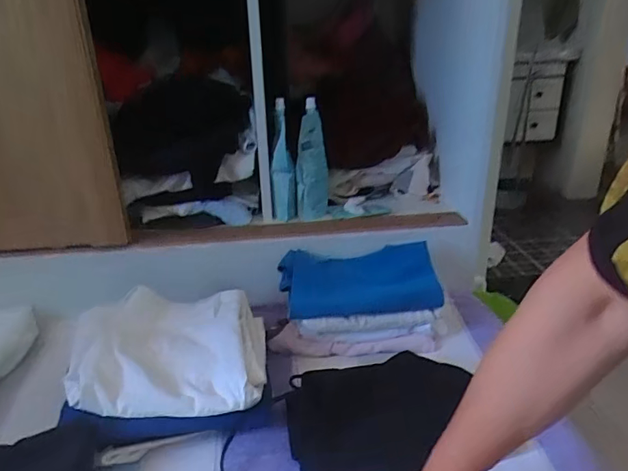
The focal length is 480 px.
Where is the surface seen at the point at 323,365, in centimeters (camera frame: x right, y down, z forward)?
(1.5, 20.9, 78.1)

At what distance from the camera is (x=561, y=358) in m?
0.37

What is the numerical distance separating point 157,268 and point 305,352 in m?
0.30

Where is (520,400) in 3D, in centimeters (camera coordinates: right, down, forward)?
(16.6, 13.3, 39.0)

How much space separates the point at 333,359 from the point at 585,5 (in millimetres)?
2219

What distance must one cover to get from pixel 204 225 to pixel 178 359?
29.3 centimetres

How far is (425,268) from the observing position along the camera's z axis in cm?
80.8

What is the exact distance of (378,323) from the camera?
0.76 metres

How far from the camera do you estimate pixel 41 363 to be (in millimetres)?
731

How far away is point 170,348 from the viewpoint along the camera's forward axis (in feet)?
2.23

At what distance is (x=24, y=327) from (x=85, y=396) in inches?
10.30

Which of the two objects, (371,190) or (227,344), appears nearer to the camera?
(227,344)

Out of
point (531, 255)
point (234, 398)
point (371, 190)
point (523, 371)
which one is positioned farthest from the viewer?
point (531, 255)

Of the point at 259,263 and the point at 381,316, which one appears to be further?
the point at 259,263

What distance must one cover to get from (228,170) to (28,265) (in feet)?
1.20

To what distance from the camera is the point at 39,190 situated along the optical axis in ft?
2.67

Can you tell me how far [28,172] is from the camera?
0.80 m

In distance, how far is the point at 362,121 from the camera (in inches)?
45.62

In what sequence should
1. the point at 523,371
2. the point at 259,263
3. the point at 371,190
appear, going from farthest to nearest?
1. the point at 371,190
2. the point at 259,263
3. the point at 523,371

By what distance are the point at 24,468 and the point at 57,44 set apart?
1.897ft

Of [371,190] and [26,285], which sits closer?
[26,285]

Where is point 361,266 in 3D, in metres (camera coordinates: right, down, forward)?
(0.080, 0.053, 0.818)

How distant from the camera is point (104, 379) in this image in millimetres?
610
